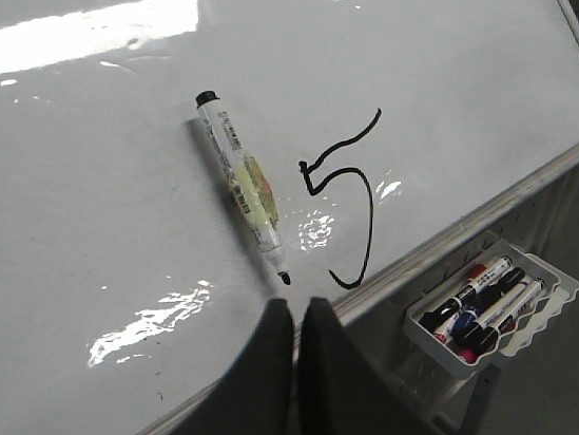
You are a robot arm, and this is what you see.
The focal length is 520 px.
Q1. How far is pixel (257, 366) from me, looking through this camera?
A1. 8.5 centimeters

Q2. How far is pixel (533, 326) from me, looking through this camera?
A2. 59.3 centimeters

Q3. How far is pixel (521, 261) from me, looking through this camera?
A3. 64.0 centimeters

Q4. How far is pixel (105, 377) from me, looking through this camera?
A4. 27.1 centimeters

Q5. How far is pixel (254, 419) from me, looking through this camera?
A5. 7.1 centimeters

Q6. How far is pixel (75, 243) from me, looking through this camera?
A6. 27.5 centimeters

